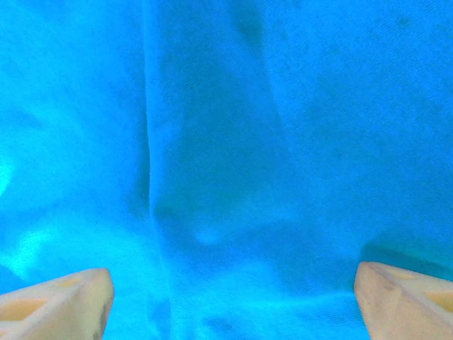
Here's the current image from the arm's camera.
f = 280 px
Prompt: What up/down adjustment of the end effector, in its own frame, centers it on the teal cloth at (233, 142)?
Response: It's 40 mm up in the gripper's frame.

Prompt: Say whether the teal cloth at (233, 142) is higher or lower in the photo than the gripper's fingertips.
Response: In the photo, the teal cloth at (233, 142) appears higher than the gripper's fingertips.

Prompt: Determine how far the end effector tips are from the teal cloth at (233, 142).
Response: My estimate: 46 mm.

